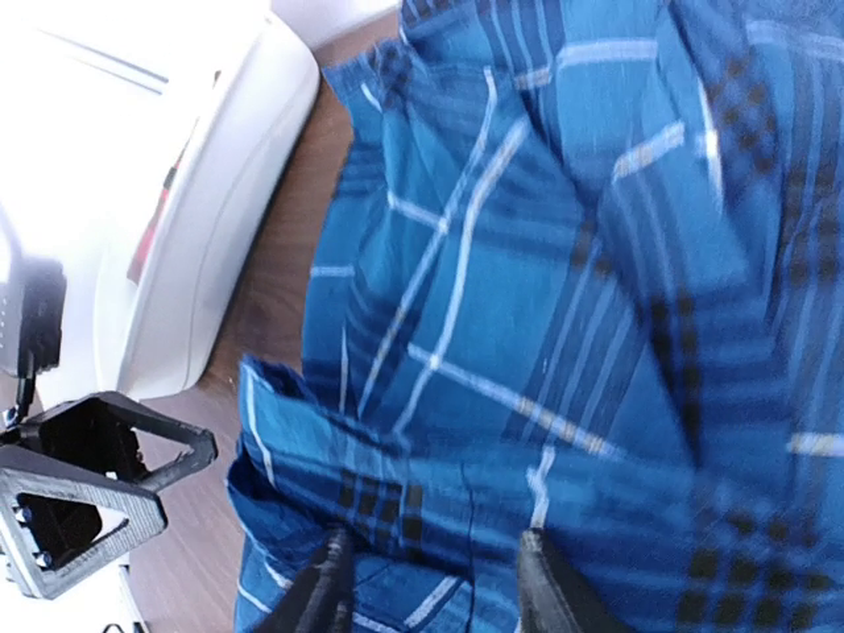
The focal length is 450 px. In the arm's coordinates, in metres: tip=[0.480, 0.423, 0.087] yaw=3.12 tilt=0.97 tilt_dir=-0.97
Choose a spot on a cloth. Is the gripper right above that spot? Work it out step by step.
Cloth: at (575, 303)
Spot straight below the gripper: (482, 541)
Error right in the picture ~ 0.023 m
Error up in the picture ~ 0.065 m
Picture right, in the arm's axes = (cos(yaw), sin(yaw)) = (cos(3.12), sin(3.12)) = (-1.000, 0.022)
Picture up, in the arm's axes = (-sin(yaw), cos(yaw)) = (-0.022, -1.000)
Move = error right * picture right + error up * picture up = 0.023 * (-1.000, 0.022) + 0.065 * (-0.022, -1.000) = (-0.024, -0.064) m
Goal = tip + move = (0.480, 0.423) + (-0.024, -0.064) = (0.456, 0.359) m
Length of the move = sqrt((-0.024)**2 + (-0.064)**2) = 0.068 m
Lined up (within 0.02 m)? 0.068 >= 0.02, so no
